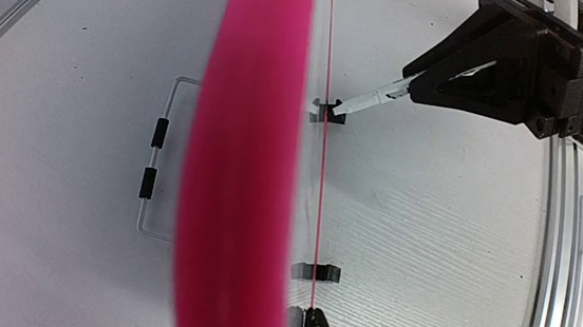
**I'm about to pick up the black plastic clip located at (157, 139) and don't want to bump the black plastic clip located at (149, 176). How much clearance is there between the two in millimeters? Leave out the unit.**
22

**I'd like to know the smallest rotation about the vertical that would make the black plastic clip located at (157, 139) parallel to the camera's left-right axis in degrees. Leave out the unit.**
82

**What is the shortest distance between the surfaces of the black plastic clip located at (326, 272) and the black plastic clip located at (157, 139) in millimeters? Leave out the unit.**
156

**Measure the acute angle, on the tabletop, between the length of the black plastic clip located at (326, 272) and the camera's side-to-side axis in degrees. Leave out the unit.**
6

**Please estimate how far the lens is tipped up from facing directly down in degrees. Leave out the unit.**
25

